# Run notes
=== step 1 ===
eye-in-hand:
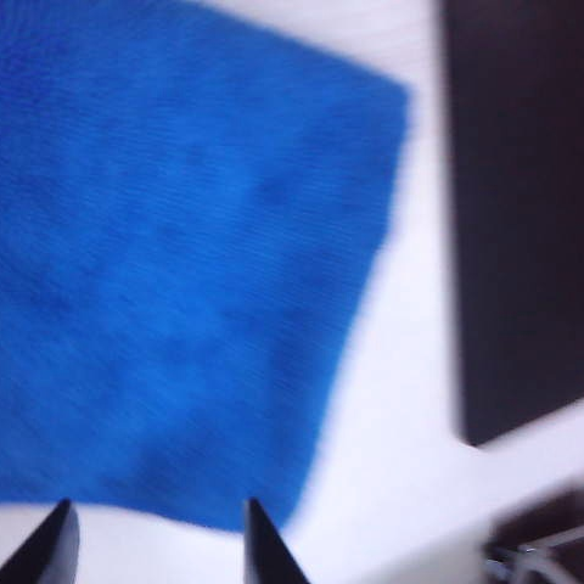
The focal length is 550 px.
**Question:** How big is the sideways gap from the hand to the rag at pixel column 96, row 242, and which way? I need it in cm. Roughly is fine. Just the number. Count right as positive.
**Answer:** -3

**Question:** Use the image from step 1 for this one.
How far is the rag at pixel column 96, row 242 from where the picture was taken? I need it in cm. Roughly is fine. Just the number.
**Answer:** 16

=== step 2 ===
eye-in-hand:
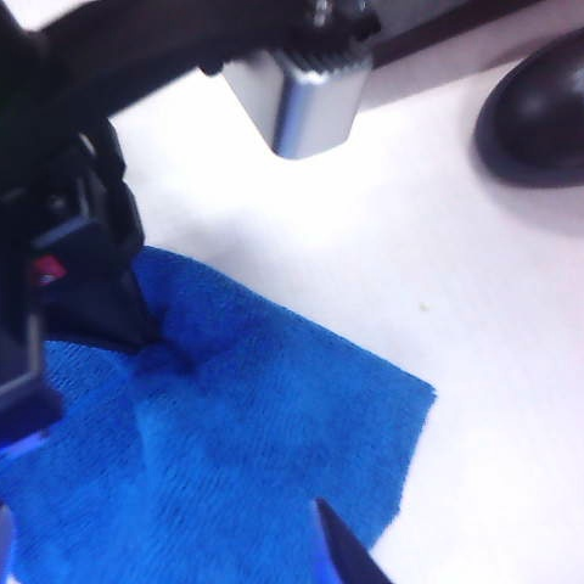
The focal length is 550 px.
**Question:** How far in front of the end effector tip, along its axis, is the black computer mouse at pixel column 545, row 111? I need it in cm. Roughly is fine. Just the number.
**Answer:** 15

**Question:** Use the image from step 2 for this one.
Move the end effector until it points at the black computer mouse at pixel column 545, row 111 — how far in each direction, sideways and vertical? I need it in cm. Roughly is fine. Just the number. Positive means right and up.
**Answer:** (13, 3)

